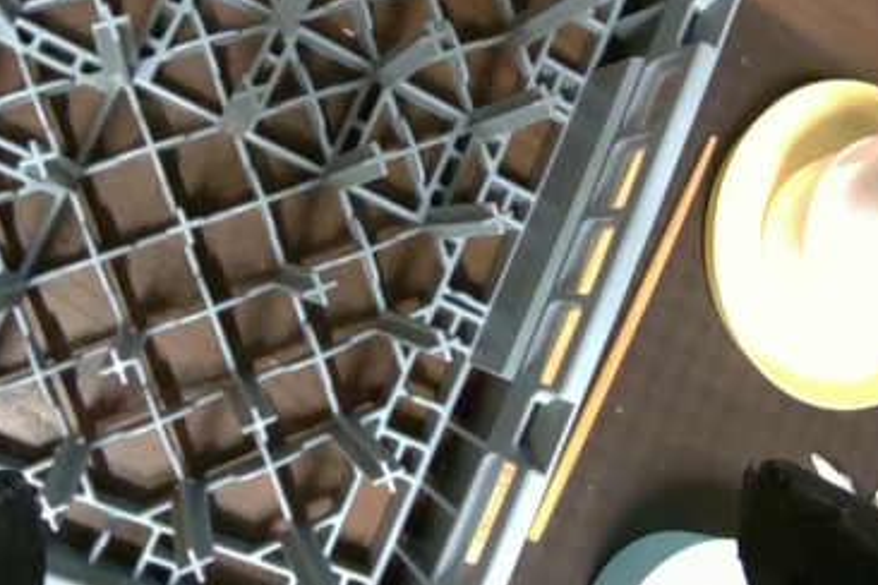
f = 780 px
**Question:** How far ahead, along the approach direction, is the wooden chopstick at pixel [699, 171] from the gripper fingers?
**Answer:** 13.0 in.

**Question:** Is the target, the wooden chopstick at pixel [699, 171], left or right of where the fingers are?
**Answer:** Right.

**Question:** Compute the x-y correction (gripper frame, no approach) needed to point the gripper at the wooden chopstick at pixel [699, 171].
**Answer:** Right by 6.9 in / down by 3.4 in.

